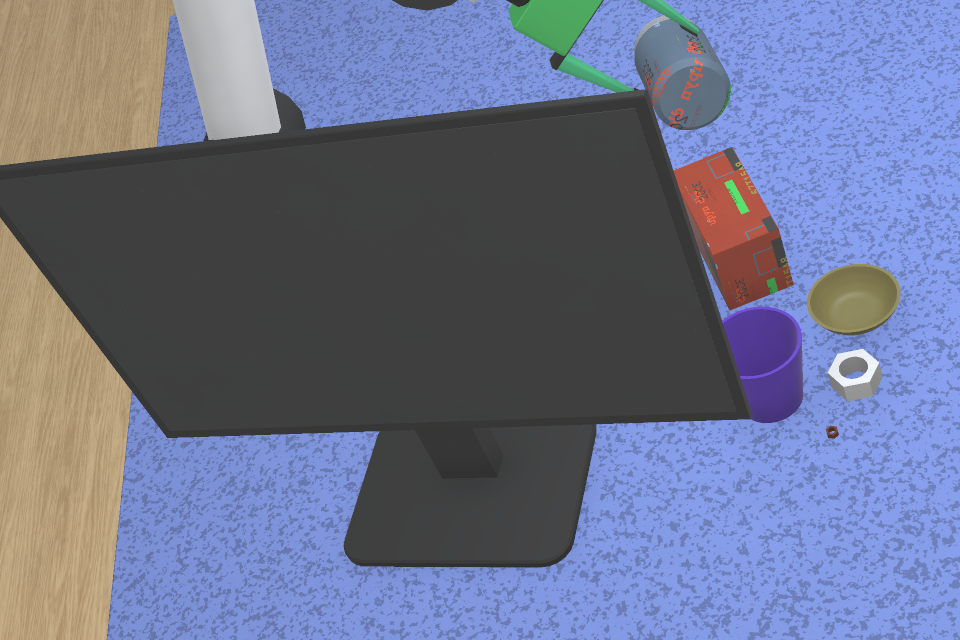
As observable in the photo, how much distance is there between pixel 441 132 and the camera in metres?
1.062

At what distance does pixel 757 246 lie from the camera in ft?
4.590

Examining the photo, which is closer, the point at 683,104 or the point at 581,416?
the point at 581,416

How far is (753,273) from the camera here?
142.1 centimetres

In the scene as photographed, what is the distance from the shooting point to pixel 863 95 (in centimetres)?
158.8

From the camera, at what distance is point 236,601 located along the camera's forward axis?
140.5 cm

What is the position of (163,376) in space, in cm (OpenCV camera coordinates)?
(-28.2, 5.0, 136.4)

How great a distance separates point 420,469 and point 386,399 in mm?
133

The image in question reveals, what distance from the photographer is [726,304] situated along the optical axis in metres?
1.452

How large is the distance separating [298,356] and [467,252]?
0.221 metres

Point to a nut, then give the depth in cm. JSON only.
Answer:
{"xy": [852, 365], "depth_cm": 134.4}

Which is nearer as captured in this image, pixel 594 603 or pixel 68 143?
pixel 594 603

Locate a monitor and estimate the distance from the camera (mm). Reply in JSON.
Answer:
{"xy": [402, 304], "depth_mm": 1214}

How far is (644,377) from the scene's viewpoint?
1219 millimetres

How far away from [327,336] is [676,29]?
502 millimetres

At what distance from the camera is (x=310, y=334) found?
1270mm

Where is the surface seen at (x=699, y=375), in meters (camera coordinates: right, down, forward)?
(0.172, 0.044, 1.202)

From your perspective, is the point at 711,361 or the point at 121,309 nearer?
the point at 711,361

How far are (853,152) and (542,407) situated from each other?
1.568 ft
